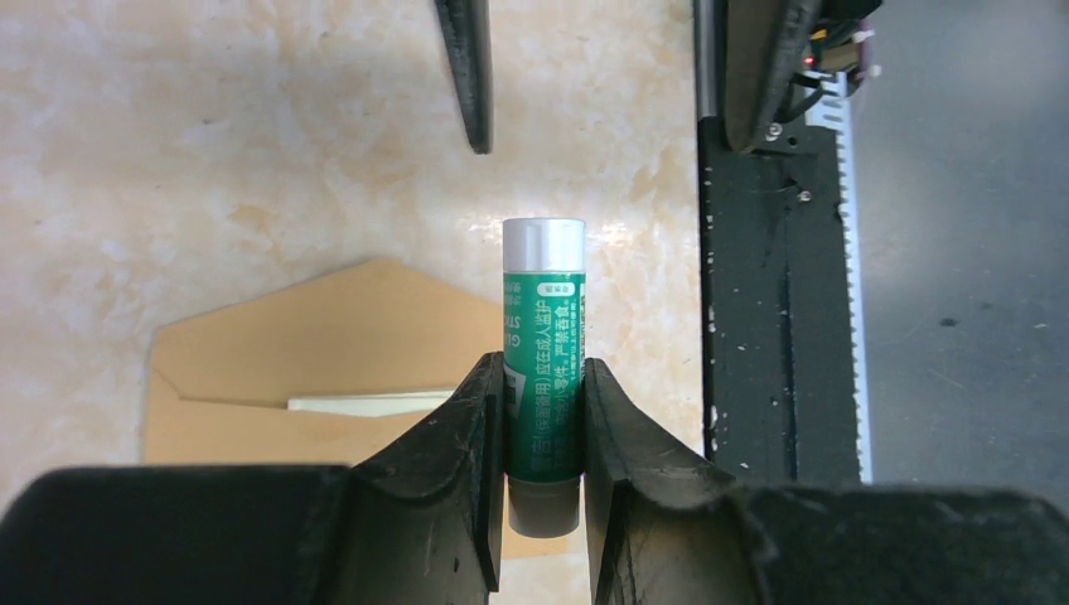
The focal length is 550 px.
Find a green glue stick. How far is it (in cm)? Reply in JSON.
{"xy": [543, 240], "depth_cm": 11.9}
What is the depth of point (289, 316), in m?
0.292
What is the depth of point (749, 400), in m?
0.366
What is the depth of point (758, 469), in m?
0.361
